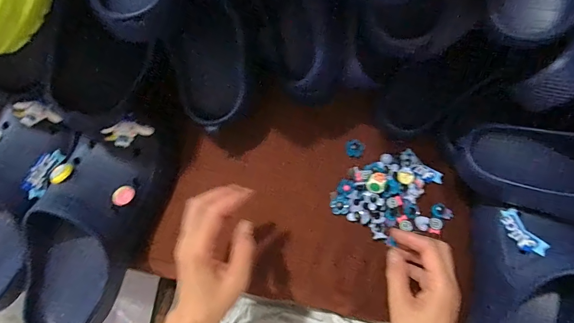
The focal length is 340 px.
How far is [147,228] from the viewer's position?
46.3cm

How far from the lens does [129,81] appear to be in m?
0.417

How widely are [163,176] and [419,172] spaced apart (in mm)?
345

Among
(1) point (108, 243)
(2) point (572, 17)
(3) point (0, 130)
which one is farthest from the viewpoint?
(3) point (0, 130)

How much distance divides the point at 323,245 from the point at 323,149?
132 millimetres

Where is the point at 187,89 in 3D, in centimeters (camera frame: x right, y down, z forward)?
(-12.6, -9.2, 44.1)

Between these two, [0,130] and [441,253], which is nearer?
[441,253]

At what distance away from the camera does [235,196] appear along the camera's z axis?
1.160 ft

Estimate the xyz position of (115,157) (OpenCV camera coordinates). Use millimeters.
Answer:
(-213, -5, 441)

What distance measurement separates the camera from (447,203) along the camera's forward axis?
1.575 feet

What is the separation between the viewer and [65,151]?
461 millimetres

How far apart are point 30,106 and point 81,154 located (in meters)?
0.099

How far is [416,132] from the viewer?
1.516 feet

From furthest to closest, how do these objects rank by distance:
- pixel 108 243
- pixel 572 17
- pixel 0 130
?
pixel 0 130, pixel 108 243, pixel 572 17

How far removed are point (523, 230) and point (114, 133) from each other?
503 millimetres

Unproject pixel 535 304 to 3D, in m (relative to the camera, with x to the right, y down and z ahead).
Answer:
(0.302, 0.173, 0.408)

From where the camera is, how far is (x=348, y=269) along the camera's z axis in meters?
0.448

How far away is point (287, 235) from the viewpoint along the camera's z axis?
18.52 inches

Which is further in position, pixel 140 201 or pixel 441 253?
pixel 140 201

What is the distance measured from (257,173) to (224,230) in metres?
0.163

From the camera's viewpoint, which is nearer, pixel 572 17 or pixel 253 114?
pixel 572 17

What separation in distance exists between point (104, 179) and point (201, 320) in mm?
213

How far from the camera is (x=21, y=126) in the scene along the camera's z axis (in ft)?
1.510
